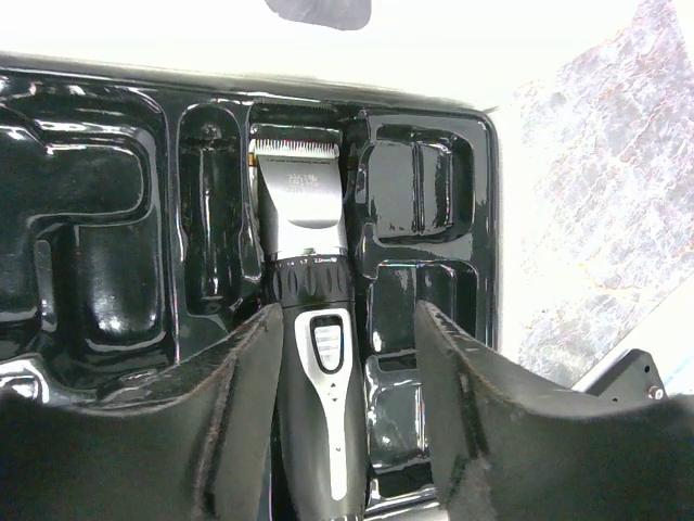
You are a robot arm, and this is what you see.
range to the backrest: No backrest visible
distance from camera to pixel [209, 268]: 16.9cm
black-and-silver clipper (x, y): [299, 206]
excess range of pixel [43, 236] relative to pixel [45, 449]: 13.0cm
